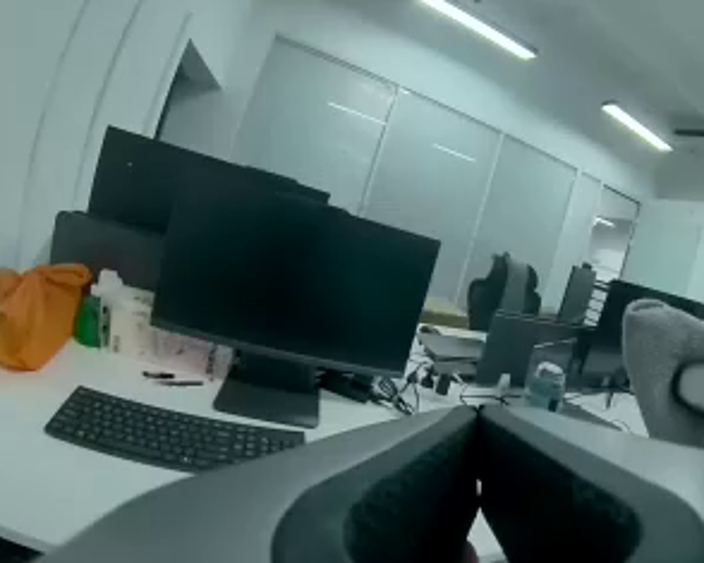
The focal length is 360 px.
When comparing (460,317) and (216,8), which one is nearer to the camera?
(216,8)

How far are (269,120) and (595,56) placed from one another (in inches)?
138.51

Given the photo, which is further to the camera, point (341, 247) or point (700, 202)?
point (700, 202)

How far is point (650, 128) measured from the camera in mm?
2679

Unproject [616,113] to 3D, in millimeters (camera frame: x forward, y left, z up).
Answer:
(2655, -2515, 1654)

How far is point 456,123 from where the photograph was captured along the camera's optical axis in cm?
321.6

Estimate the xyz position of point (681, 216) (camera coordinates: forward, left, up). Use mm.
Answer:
(3357, -4199, 761)

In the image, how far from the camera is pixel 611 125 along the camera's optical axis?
3490 millimetres

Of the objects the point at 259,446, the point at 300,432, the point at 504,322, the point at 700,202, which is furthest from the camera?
the point at 700,202

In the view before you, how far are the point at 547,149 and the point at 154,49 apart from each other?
12.087 ft

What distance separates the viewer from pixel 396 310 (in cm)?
77.9

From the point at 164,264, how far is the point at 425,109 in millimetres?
3056

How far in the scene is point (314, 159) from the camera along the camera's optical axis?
312.3cm

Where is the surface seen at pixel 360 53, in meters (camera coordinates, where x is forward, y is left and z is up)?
(2.926, 0.027, 2.011)

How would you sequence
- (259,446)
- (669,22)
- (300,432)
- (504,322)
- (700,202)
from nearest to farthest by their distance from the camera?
(259,446) → (300,432) → (504,322) → (669,22) → (700,202)

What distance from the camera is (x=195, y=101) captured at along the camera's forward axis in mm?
2810

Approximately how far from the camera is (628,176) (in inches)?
146.60

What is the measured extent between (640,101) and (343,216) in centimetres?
500.9

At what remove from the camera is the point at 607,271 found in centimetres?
400.6

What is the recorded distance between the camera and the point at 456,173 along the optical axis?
3344mm

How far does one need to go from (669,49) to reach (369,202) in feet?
11.16

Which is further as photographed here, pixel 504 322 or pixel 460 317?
pixel 460 317

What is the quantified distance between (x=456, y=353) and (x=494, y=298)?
67.7cm
